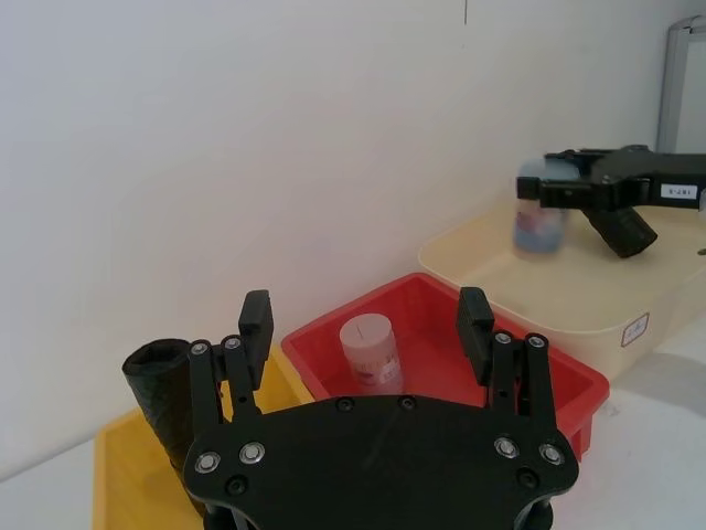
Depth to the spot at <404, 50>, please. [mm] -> about 453 millimetres
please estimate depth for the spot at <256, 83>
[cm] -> about 40.5 centimetres
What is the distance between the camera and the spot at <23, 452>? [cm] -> about 42.2 centimetres
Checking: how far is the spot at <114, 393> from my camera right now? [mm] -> about 451 millimetres
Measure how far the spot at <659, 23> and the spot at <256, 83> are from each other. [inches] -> about 24.2 inches
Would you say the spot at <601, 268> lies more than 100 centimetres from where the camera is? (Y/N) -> N
